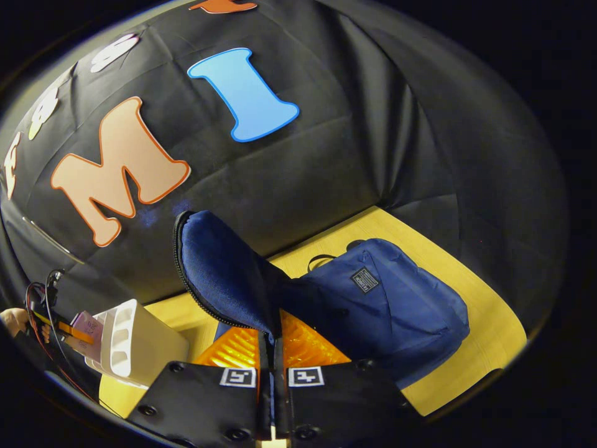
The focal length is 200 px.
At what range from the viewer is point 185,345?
343 millimetres

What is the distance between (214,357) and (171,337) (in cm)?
41.1

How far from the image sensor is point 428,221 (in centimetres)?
42.8

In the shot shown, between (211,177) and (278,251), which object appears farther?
(278,251)

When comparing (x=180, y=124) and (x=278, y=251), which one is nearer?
(x=180, y=124)

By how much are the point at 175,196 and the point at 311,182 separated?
1.000 ft

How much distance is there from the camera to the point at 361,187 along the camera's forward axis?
1.643ft

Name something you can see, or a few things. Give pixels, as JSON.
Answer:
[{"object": "blue schoolbag", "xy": [391, 304]}]

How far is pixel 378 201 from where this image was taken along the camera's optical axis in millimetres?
546

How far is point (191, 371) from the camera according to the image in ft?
0.16

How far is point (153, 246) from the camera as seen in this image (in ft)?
1.33

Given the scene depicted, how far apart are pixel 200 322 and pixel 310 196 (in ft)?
1.56

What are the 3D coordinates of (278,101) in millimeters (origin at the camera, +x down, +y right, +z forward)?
(-282, -31, 329)

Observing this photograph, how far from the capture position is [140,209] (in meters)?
0.35

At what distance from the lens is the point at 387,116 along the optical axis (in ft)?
1.32

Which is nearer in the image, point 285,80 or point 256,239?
point 285,80

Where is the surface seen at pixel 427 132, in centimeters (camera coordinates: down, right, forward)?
(-28.2, 36.6, 40.8)

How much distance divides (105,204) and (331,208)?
0.58 meters
